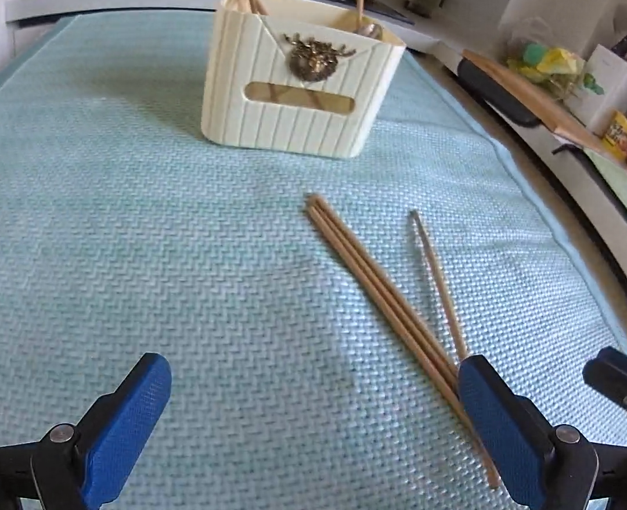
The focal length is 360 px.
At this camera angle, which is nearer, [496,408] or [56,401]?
[496,408]

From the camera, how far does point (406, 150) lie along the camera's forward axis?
0.39 metres

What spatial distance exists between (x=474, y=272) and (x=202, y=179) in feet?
0.79

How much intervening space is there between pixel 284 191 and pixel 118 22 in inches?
21.22

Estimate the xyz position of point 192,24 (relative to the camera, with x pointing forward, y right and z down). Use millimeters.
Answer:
(517, -215, -411)

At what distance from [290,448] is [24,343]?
0.523ft

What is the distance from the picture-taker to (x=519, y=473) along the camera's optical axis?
0.06 m

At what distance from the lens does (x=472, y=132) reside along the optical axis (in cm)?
48.1

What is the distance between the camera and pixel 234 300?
8.30 inches

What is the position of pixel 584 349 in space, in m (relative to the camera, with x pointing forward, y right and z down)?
(0.265, 0.262, 0.091)

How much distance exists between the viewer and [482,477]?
6.63 inches

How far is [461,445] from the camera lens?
182 millimetres

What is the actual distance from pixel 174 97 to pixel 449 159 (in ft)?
1.10

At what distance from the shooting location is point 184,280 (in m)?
0.21

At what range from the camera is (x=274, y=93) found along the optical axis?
0.904 feet

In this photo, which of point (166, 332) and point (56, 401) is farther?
point (166, 332)

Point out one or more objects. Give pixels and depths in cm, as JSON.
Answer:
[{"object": "cream ribbed utensil holder", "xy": [301, 90], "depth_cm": 27.7}, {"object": "teal mat", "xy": [82, 233], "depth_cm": 20.8}]

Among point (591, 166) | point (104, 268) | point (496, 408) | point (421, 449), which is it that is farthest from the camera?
point (591, 166)
